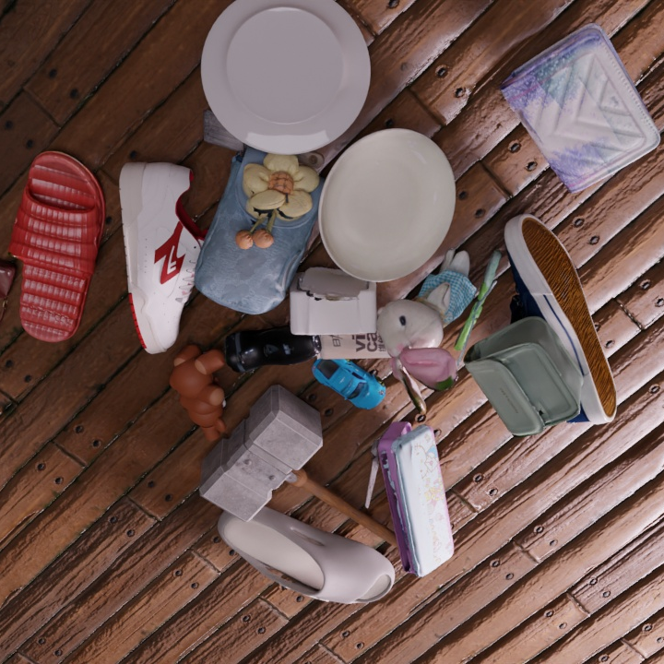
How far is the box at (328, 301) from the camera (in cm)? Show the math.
Opposite edges: (290, 300), (377, 300)
Physical span parallel to the image plane: about 10.6 cm
Span in pixels = 377 - 290 = 87 px
Focal length: about 850 px
Depth = focal length * physical span / span in pixels = 850 * 10.6 / 87 = 103.6 cm
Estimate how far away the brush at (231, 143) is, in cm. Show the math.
Opposite edges: (202, 123), (320, 170)
Physical span parallel to the image plane: about 15.1 cm
Span in pixels = sqrt((320 - 202)^2 + (170 - 123)^2) = 127 px
Depth = focal length * physical span / span in pixels = 850 * 15.1 / 127 = 101.1 cm
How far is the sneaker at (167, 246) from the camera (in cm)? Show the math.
Opposite edges: (148, 162), (164, 351)
Physical span parallel to the image plane: about 23.1 cm
Span in pixels = sqrt((164 - 148)^2 + (351 - 162)^2) = 190 px
Depth = focal length * physical span / span in pixels = 850 * 23.1 / 190 = 103.3 cm
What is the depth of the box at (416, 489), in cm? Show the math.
Opposite edges: (401, 422), (431, 572)
Physical span parallel to the image plane: about 20.6 cm
Span in pixels = sqrt((431 - 401)^2 + (572 - 422)^2) = 153 px
Depth = focal length * physical span / span in pixels = 850 * 20.6 / 153 = 114.4 cm
